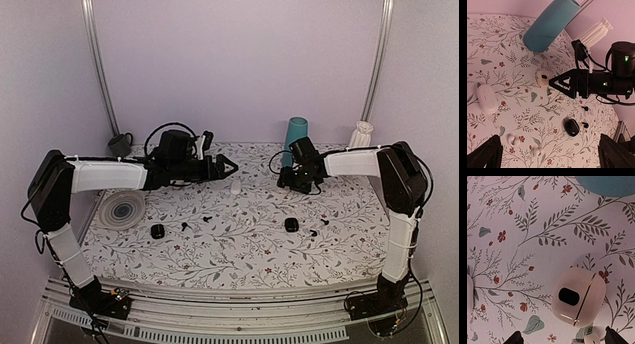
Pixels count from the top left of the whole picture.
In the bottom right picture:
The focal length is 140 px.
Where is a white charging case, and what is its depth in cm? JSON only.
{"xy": [578, 296], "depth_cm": 11.4}
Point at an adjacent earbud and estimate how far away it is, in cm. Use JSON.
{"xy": [589, 341], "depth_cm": 11.8}
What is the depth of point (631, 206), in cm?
12.8
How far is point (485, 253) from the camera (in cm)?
18.7
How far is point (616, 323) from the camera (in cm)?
12.3
